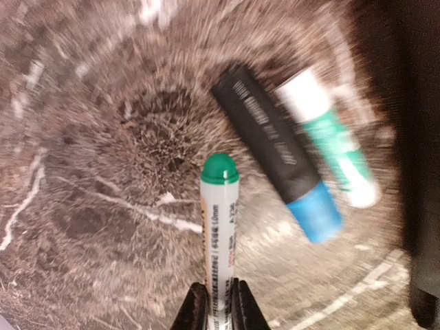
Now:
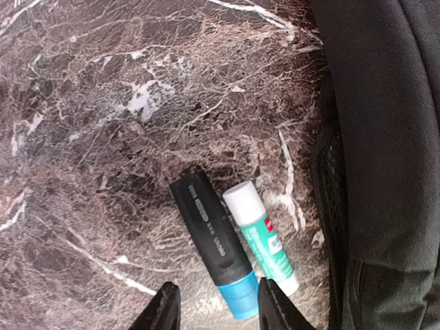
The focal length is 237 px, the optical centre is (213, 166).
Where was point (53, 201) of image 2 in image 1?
[73, 152]
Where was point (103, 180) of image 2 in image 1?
[126, 107]
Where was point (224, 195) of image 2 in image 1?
[278, 89]
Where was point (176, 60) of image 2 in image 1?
out of view
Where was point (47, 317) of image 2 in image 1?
[96, 290]
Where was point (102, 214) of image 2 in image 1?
[132, 148]
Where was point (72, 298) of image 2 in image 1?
[117, 260]
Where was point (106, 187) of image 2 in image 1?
[131, 114]
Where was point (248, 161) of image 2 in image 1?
[296, 49]
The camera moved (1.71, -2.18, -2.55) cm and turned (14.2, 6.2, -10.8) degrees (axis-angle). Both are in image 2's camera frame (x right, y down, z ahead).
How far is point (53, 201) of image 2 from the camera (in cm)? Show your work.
Same point in image 1: (73, 152)
Lens distortion: too large to triangulate
Depth by eye ~ 14.6 cm
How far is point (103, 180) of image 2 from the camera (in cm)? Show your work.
Same point in image 1: (126, 107)
Lens distortion: too large to triangulate
Depth by eye ~ 14.8 cm
